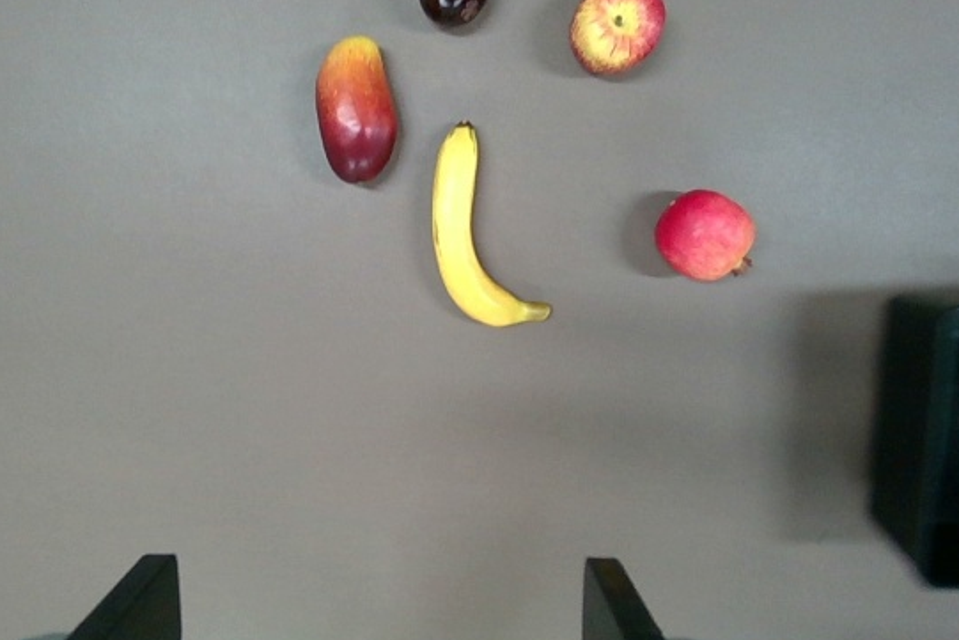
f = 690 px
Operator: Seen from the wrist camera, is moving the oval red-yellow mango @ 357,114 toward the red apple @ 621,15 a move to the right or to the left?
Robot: right
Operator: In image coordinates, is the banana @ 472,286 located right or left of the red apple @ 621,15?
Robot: left
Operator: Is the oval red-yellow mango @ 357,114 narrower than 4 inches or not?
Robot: yes
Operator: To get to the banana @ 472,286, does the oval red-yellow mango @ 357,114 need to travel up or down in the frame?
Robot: down
